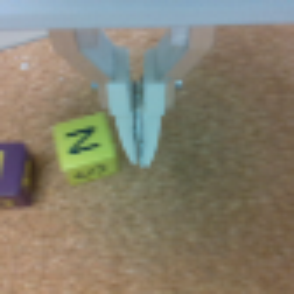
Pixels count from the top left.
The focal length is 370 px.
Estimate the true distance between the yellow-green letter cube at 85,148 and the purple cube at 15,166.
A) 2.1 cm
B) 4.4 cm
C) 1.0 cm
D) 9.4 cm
B
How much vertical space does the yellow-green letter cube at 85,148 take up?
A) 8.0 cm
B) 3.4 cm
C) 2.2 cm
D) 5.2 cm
B
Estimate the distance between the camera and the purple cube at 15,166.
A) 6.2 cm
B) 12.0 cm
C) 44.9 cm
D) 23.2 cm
D
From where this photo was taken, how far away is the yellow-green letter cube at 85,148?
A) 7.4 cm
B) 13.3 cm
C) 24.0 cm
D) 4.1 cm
C
